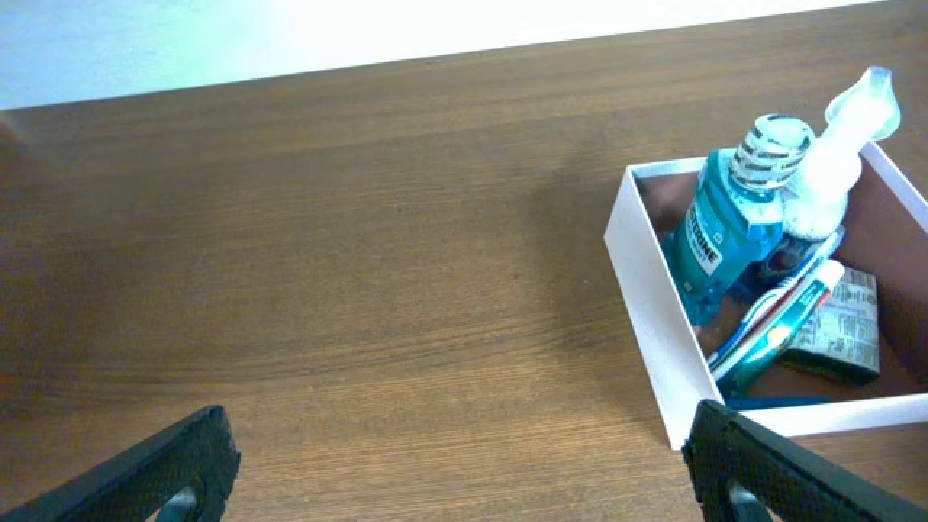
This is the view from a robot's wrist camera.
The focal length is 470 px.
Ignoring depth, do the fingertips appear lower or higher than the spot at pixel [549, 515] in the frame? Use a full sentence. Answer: In the frame, the fingertips appear higher than the spot at pixel [549, 515].
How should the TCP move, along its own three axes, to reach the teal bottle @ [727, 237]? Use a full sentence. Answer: You'd move 16.4 cm to the right, 4.3 cm down and 20.0 cm forward.
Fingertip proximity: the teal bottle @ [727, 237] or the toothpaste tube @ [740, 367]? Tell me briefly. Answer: It would be the teal bottle.
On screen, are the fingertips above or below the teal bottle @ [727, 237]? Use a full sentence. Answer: The fingertips appear below the teal bottle @ [727, 237] in the picture.
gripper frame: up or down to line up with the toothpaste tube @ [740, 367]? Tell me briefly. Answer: You'd move down.
